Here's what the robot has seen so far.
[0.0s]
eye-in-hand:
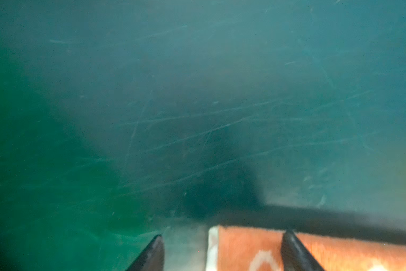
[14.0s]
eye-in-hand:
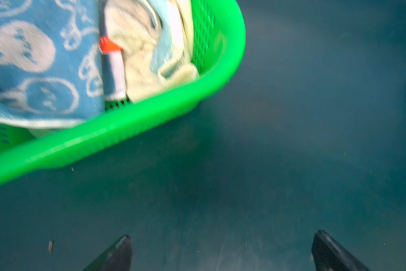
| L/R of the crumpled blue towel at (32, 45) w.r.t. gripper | left |
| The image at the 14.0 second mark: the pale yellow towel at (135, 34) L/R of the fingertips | left |
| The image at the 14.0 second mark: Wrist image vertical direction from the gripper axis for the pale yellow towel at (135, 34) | up |
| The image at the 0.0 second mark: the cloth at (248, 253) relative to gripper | right by 15 mm, then down by 9 mm, then back by 3 mm |
